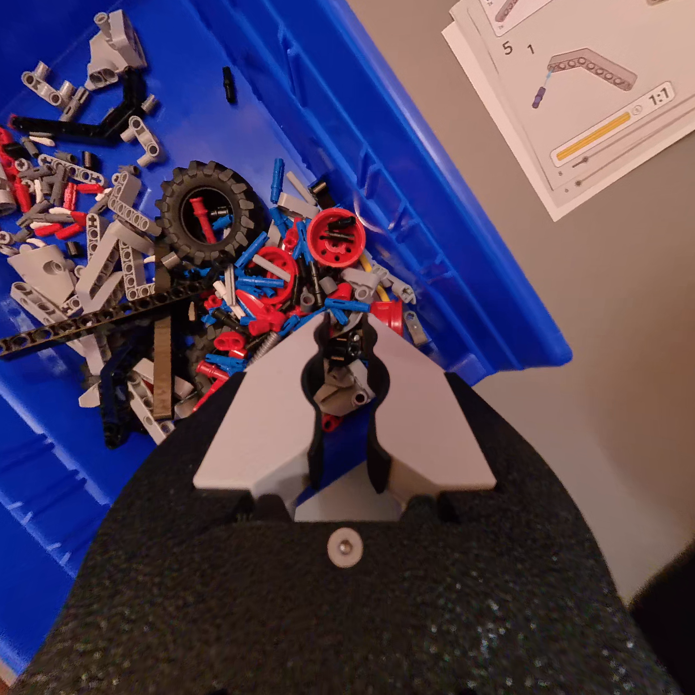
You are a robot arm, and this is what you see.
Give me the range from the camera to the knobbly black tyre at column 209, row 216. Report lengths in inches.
7
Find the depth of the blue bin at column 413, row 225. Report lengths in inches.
4
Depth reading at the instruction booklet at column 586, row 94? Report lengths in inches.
6
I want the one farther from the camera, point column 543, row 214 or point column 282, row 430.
point column 543, row 214
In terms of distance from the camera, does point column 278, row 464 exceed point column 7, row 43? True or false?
False.
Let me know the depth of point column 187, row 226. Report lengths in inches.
6
